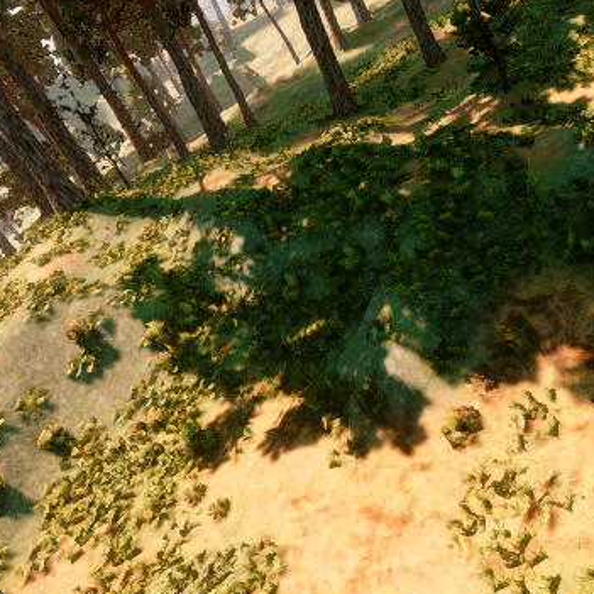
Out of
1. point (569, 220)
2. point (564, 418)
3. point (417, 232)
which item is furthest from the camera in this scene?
point (417, 232)

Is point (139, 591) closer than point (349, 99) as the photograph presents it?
Yes

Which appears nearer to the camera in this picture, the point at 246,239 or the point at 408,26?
the point at 246,239

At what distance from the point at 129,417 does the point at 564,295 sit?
31.5 feet

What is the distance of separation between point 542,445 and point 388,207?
570 centimetres

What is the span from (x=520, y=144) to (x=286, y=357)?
6831 millimetres

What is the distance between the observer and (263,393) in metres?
11.5

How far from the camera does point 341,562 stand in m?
7.51

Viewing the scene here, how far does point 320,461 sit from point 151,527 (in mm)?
3492

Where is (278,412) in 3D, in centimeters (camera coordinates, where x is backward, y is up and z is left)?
(-1090, -210, 31)

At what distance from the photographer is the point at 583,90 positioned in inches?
469

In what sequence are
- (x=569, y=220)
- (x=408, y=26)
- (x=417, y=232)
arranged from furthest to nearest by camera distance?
1. (x=408, y=26)
2. (x=417, y=232)
3. (x=569, y=220)

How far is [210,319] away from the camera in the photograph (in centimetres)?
1341

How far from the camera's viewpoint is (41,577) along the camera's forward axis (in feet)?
35.3

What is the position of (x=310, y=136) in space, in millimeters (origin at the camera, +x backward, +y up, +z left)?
(-19396, 6029, -532)

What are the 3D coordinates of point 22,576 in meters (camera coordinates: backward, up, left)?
(-10.84, -4.78, 4.78)

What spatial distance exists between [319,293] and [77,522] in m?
6.44

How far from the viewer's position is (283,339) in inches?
483

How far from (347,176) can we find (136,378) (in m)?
7.04

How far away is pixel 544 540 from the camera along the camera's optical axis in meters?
6.25

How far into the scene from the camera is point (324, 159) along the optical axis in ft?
46.7

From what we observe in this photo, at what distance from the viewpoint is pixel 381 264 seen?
1100cm

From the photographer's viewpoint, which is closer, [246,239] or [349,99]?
[246,239]
